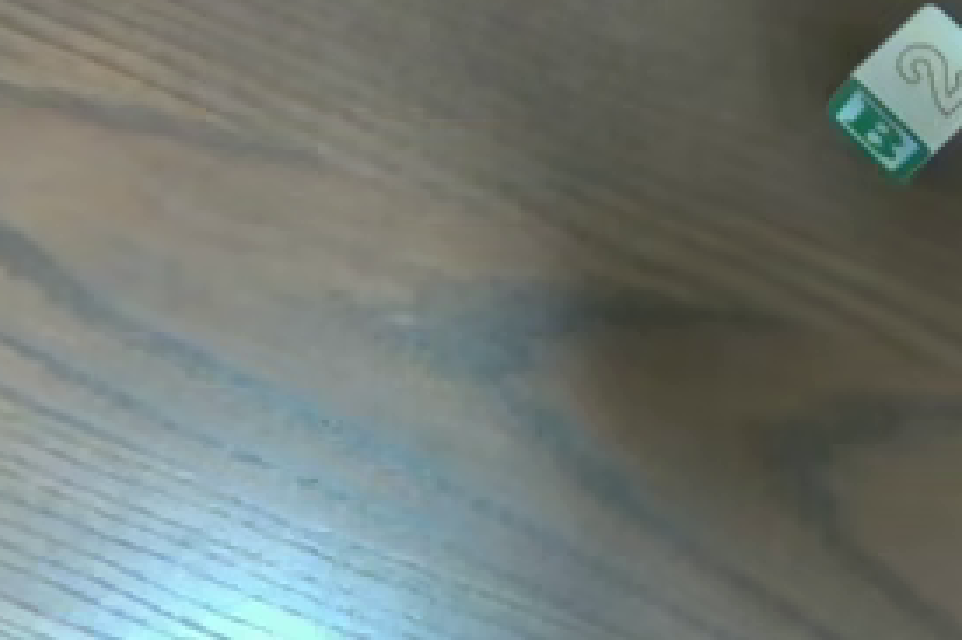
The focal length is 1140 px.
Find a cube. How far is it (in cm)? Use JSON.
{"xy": [932, 78], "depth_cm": 29.5}
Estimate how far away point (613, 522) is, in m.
0.31
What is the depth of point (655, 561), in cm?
30.8
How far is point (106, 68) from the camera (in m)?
0.34
